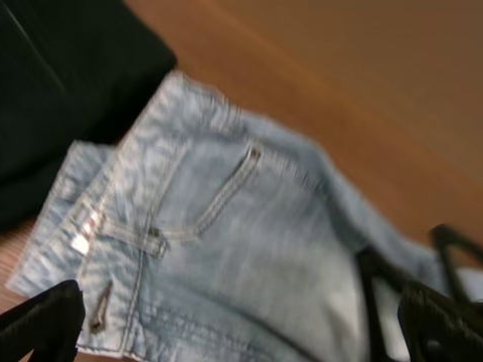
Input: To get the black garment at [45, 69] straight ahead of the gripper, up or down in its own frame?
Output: up
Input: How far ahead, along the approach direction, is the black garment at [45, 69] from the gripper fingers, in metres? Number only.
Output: 0.199
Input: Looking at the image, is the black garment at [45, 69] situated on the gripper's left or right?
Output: left
